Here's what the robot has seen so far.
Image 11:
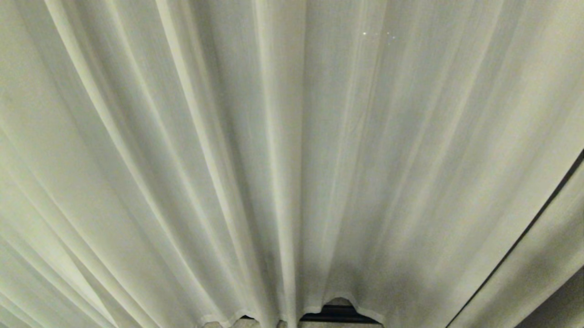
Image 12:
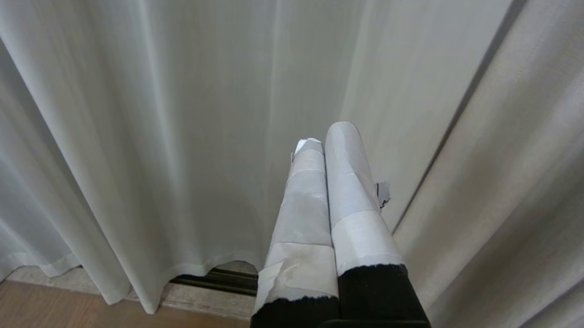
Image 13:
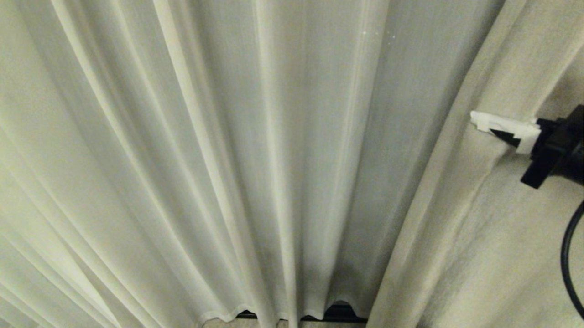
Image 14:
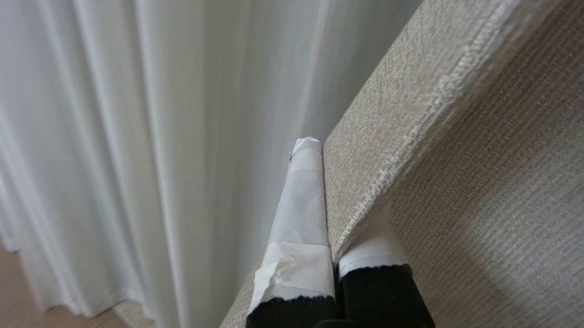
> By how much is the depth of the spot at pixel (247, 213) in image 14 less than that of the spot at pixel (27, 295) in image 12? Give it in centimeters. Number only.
48.5
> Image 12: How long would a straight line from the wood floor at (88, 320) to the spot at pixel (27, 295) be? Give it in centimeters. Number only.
21.7
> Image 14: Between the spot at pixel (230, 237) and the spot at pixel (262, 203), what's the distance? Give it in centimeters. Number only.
9.8
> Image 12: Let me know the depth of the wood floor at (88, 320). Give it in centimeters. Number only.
97.1
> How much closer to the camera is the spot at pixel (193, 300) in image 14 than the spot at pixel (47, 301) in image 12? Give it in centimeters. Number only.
37.6
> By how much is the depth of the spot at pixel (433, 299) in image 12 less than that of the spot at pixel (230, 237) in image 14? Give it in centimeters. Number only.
8.5
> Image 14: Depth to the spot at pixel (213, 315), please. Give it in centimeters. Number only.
67.8
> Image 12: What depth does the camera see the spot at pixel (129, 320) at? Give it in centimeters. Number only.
97.2
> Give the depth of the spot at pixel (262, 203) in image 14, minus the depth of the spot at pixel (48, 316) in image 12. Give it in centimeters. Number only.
-46.6
